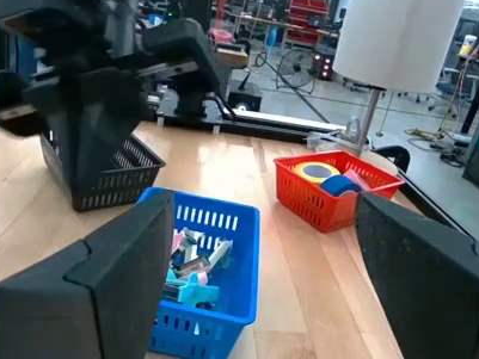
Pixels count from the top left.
Cropping away the half of the image with the blue roll, which half would be kept, left or right?
Options: left | right
Answer: left
Compared with the left side of the image, does the right side show less or more of the blue roll?
Options: more | less
Answer: more
When adding a border on one side to centre the basket at (325, 210), which side gets the border, left or right?
Options: left | right
Answer: right
